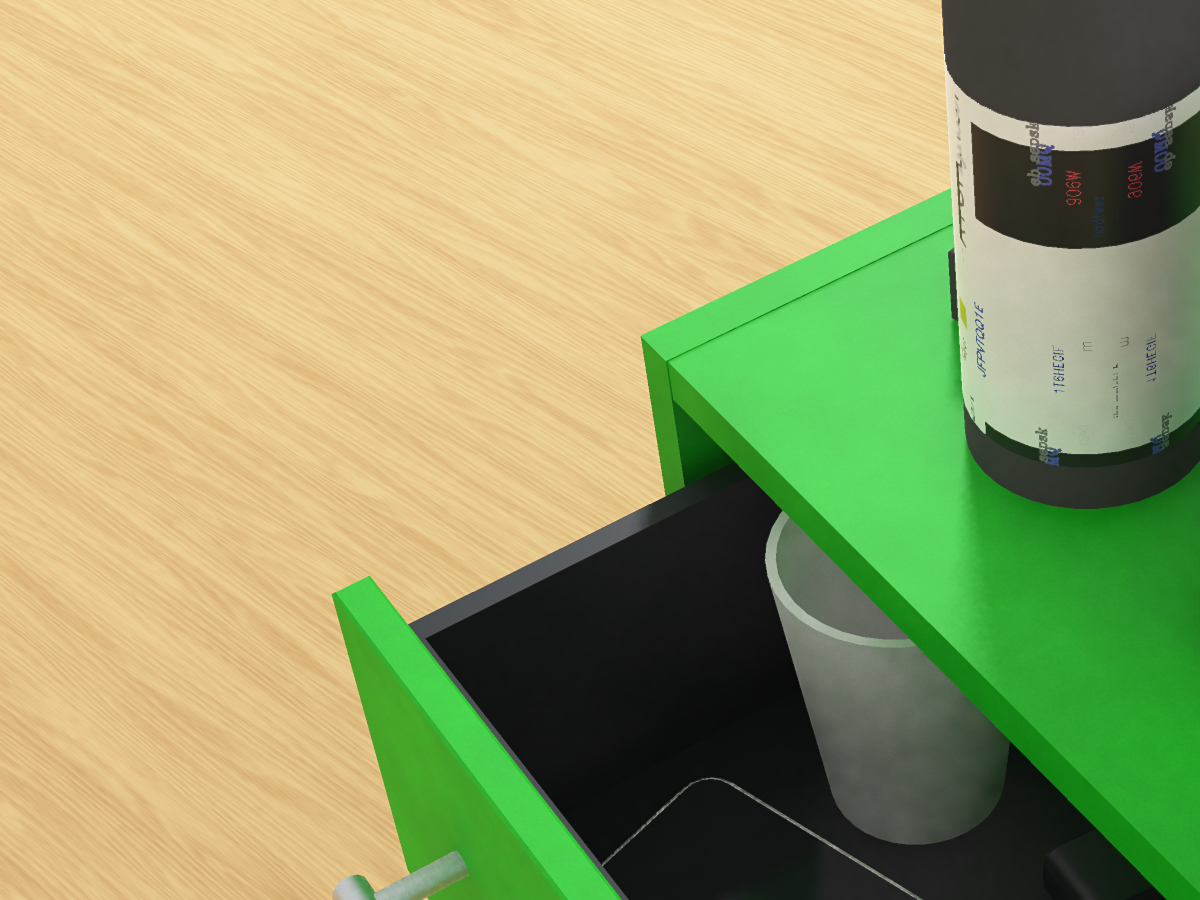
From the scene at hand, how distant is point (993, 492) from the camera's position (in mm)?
732

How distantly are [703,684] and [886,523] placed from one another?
138mm

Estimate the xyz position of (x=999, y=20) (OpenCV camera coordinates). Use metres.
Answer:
(0.092, -0.099, 0.633)

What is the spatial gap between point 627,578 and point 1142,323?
0.19 m

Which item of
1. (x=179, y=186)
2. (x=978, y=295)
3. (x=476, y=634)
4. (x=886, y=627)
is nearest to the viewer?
(x=978, y=295)

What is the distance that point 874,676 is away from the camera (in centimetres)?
76.1

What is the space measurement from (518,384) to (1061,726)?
60.3 centimetres

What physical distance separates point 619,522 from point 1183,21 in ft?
0.80

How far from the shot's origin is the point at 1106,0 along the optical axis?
62.3 cm

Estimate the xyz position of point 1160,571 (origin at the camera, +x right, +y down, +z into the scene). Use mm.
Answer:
(143, 31, 703)

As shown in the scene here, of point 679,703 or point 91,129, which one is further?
point 91,129

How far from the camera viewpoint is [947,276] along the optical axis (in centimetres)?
80.1

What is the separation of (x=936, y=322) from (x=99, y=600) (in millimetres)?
508

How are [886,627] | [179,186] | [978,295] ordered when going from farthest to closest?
[179,186]
[886,627]
[978,295]

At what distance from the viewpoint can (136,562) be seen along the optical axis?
1191 mm

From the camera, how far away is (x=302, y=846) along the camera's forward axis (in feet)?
3.48

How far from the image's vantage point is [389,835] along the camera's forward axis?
3.472ft

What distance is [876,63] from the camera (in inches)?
54.91

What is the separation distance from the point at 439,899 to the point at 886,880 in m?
0.13

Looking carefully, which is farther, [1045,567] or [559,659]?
[559,659]

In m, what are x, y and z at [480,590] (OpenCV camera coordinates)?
(-0.034, 0.040, 0.786)

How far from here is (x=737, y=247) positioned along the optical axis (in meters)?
1.30

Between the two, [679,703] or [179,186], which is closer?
[679,703]
